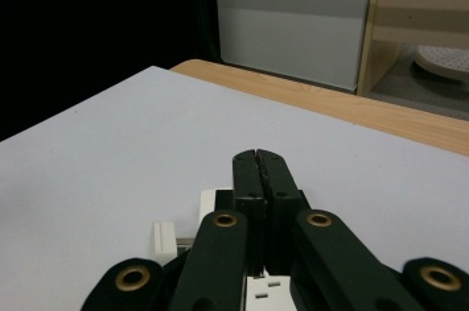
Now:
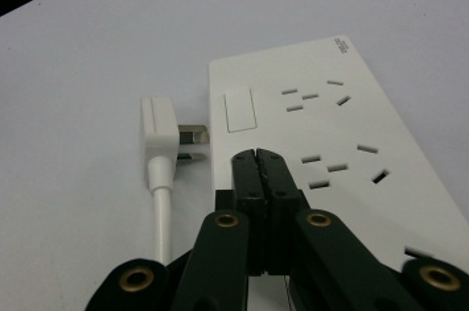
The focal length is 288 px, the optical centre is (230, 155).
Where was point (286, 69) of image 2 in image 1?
hidden
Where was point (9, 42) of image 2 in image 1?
[51, 145]
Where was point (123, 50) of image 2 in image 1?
[139, 163]
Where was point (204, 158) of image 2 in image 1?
hidden
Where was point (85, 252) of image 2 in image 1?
out of view
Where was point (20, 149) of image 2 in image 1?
[58, 244]
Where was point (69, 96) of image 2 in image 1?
[96, 201]
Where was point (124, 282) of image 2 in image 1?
on the gripper
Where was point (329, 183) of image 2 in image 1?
[268, 295]
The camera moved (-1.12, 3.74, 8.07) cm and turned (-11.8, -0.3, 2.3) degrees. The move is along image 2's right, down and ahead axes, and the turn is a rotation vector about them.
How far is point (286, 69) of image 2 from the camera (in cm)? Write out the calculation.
In image 1: hidden, so can't triangulate
Depth: about 15.8 cm
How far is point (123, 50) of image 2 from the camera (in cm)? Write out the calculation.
In image 1: (139, 163)
Lens distortion: small
With the camera's turn undone = (139, 163) rotated by (11.8, 0.3, -2.3) degrees = (139, 107)
Parallax in y = 107 - 50 = 57 px
Pixels from centre = 107 - 155 = -48 px
Depth = (focal length * move down - pixels from centre * move ahead) / parallax = (288 * 3.74 - (-48) * 8.07) / 57 = (1077.12 - (-387.36)) / 57 = 1464.48 / 57 = 25.7 cm
